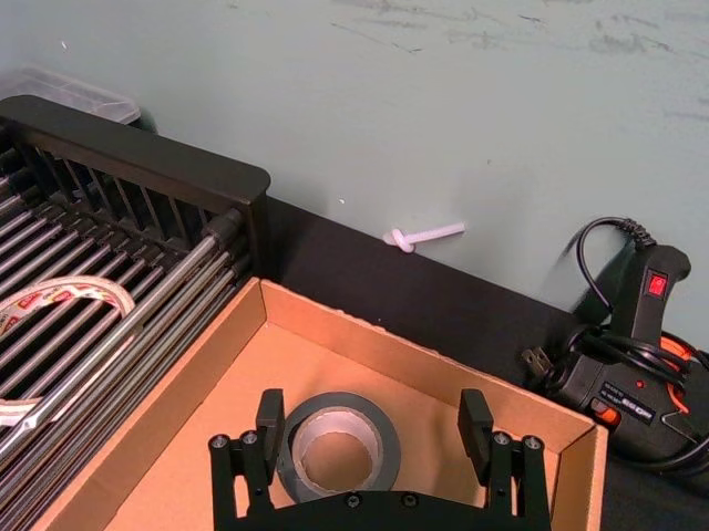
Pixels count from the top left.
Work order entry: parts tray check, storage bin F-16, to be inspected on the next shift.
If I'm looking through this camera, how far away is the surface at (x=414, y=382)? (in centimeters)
The depth of the surface at (x=414, y=382) is 25.7 cm.
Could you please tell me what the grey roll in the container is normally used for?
Sticking or sealing things together
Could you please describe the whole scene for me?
An open cardboard box holding a roll of grey tape sits beside a rack of metal rollers, with a black gripper in the foreground. A black and orange device with a coiled cable and a red switch is on the right. A small pale pink item lies on the light grey-green surface behind them.
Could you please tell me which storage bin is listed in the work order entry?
The storage bin listed is F-16.
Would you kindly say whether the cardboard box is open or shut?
The cardboard box is open at the top.
